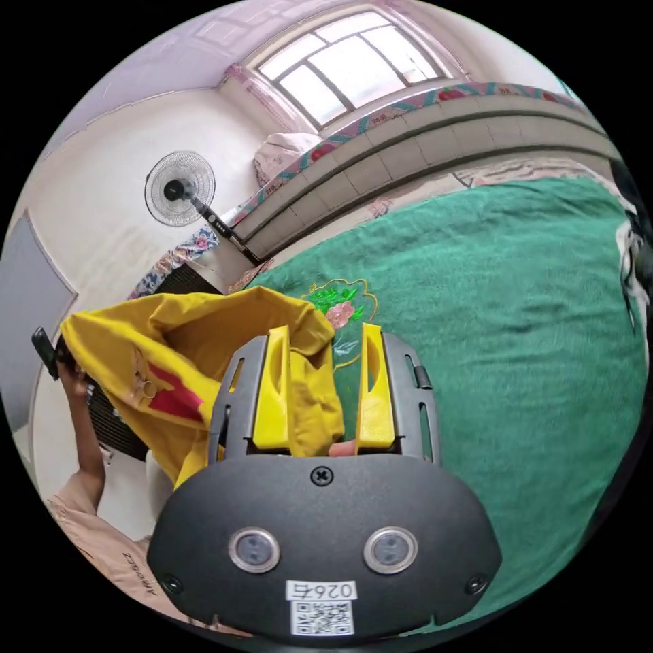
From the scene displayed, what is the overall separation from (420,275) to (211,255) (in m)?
2.272

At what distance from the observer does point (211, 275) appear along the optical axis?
1.833m

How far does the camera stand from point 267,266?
1.288 metres

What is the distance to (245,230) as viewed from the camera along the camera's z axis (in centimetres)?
198.3

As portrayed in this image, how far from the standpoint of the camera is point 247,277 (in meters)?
1.430

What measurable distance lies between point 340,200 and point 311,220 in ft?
1.220

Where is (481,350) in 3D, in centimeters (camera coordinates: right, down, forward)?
(24.0, 3.0, 24.6)

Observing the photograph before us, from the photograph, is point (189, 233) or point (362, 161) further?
point (189, 233)

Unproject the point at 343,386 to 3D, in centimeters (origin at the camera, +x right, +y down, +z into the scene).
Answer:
(2.7, 10.7, 37.0)

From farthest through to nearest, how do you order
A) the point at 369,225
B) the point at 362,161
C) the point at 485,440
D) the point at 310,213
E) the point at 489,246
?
the point at 310,213, the point at 362,161, the point at 369,225, the point at 489,246, the point at 485,440

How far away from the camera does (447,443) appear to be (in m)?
0.205

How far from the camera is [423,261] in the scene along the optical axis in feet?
1.433

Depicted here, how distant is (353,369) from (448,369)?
0.182m

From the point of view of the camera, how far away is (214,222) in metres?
1.448

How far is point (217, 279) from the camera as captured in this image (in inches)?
74.27

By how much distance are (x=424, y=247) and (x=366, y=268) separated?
182 millimetres

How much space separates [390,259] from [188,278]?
6.422 feet

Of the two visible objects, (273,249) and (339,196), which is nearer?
(339,196)

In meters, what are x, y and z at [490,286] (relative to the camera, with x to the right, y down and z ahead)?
(0.312, -0.088, 0.289)

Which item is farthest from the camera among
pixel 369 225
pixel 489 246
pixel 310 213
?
pixel 310 213

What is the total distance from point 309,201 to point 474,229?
1.627 meters

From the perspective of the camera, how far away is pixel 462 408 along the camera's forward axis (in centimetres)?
22.0
